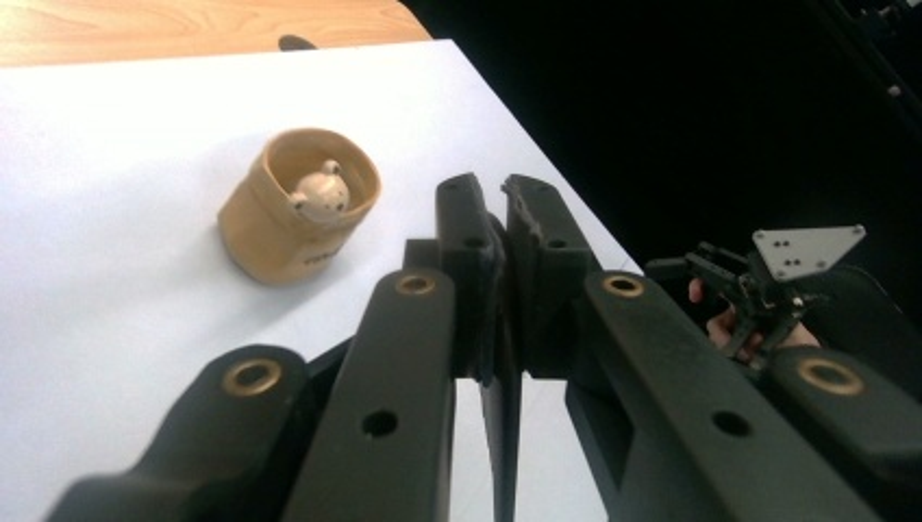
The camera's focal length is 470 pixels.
- the tan cup grasp width: 0.07m
- the tan cup long side: 0.10m
- range to the tan cup: 0.28m
